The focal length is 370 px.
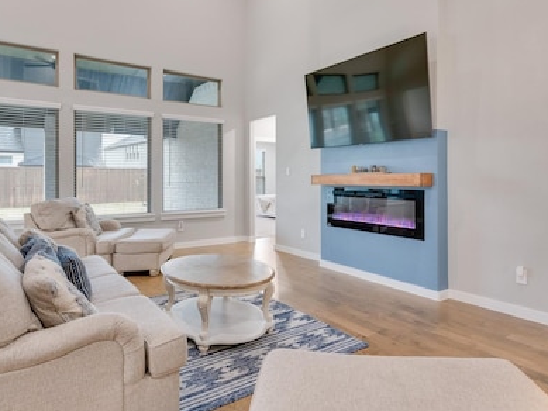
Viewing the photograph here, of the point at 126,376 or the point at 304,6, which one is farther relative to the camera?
the point at 304,6

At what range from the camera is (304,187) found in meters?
5.41

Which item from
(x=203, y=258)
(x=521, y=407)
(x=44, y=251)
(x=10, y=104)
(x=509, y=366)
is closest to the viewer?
(x=521, y=407)

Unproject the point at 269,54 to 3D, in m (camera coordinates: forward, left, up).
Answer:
(5.97, 0.07, 2.58)

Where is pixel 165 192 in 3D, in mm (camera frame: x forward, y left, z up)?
(6037, 1777, 250)

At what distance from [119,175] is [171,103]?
1413 millimetres

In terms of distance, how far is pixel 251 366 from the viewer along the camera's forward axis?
94.3 inches

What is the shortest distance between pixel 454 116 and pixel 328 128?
1536mm

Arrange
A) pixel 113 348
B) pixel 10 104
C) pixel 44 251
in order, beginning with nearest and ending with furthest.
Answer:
pixel 113 348
pixel 44 251
pixel 10 104

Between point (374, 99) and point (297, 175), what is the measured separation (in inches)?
74.0

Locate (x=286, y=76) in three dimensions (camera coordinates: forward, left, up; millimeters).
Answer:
(5628, -203, 2063)

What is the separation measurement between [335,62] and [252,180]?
2.78 meters

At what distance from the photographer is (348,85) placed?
4229 mm

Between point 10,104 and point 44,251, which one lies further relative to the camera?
point 10,104

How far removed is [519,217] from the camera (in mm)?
3130

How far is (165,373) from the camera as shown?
1.78 m

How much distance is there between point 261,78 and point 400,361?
5.57m

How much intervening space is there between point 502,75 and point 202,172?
470 centimetres

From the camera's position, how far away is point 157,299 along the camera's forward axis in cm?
364

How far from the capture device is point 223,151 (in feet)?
21.5

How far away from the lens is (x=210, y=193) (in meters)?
6.53

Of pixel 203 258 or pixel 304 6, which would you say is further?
pixel 304 6

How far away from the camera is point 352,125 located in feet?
14.0
